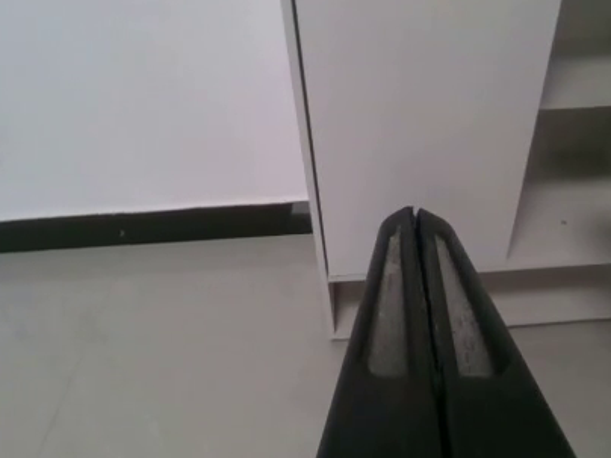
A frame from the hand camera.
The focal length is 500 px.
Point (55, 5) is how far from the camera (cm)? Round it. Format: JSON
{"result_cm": 62}
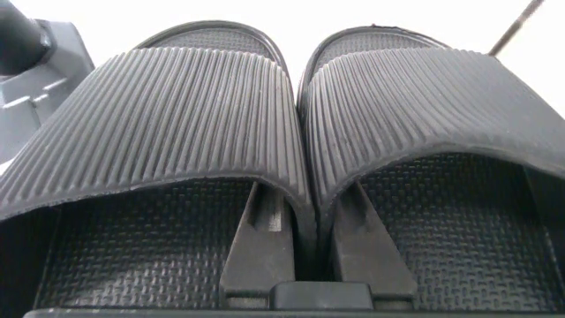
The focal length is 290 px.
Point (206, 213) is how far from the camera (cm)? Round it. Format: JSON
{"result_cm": 10}
